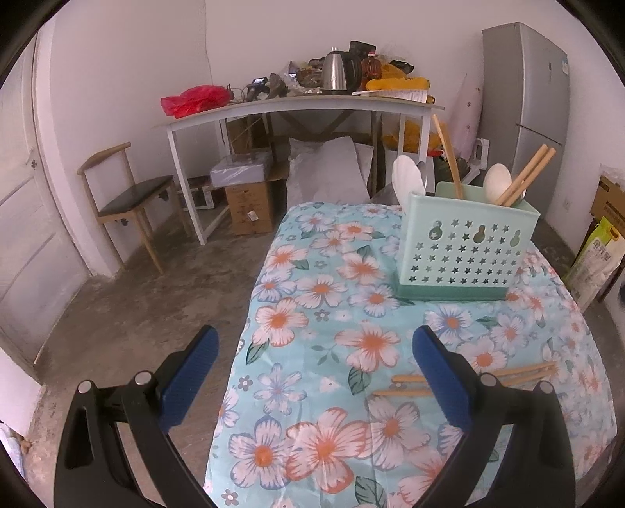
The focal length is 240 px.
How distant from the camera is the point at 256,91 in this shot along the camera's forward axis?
1.036 m

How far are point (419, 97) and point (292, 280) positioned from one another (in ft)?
2.408

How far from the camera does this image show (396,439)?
0.153 metres

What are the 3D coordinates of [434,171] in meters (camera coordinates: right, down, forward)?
(0.909, -0.683, 1.534)

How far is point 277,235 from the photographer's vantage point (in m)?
0.424

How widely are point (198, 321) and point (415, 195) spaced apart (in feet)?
2.935

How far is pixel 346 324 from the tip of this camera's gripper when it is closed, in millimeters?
136

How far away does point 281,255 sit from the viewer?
1.190 feet

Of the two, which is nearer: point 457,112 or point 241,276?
point 241,276

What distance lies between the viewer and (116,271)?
108.7cm

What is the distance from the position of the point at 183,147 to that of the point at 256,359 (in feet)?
6.243

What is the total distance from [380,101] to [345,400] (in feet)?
2.759

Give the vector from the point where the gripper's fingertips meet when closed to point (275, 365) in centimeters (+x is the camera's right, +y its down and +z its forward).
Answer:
(-3.6, 6.6, 9.0)

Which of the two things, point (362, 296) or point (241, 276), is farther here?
point (241, 276)

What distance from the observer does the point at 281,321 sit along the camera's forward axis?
261 millimetres

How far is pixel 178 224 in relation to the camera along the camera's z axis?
4.769ft

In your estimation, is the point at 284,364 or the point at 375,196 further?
the point at 375,196

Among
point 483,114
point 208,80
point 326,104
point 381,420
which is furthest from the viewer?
point 208,80

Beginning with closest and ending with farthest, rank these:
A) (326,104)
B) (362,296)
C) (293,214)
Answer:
1. (362,296)
2. (293,214)
3. (326,104)

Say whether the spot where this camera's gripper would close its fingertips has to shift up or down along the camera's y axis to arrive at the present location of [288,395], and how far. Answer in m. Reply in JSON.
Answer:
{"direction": "down", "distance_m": 0.086}

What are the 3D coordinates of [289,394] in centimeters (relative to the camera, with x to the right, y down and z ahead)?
(-2.2, 12.0, 19.7)

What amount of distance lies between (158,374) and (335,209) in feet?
1.441

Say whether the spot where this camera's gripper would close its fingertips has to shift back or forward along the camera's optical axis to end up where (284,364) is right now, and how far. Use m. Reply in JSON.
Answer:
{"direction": "forward", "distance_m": 0.090}

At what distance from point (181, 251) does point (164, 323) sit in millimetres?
510

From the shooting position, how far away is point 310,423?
174 mm

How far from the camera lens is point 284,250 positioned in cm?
37.2

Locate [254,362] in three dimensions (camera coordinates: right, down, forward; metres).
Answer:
(-0.060, 0.101, 0.228)
